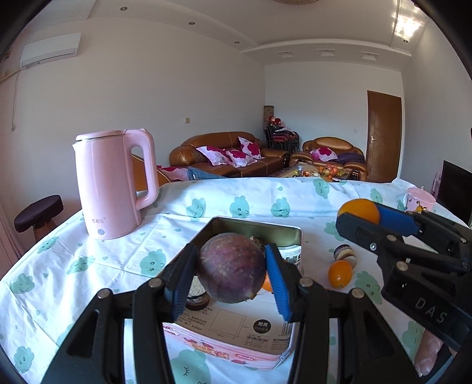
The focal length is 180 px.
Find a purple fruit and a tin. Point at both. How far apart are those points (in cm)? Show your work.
Purple fruit: pixel (232, 267), depth: about 9.7 cm
Tin: pixel (257, 226), depth: about 28.7 cm
Difference in the image plane: about 4.1 cm
Depth difference = 28.7 - 9.7 = 19.0 cm
Straight-line distance = sqrt(difference in the image plane^2 + depth difference^2) = sqrt(4.1^2 + 19.0^2) = 19.4 cm
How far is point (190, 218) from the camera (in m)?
0.386
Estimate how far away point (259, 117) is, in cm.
397.2
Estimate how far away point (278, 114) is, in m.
4.013
